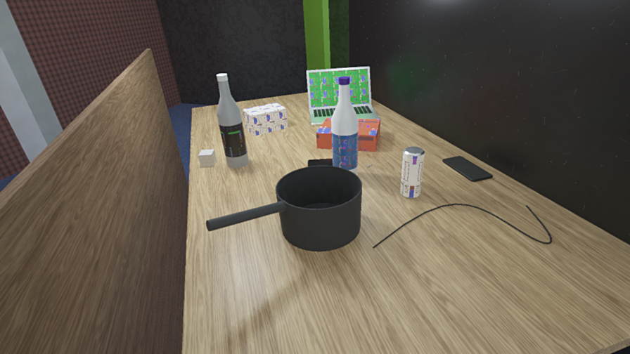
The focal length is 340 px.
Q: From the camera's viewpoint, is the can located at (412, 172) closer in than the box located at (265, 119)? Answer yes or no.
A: yes
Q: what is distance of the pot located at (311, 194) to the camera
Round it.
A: 90 cm
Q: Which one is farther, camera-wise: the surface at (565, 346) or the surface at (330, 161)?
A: the surface at (330, 161)
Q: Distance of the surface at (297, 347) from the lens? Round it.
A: 55 cm
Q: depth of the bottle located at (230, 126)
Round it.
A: 106 cm
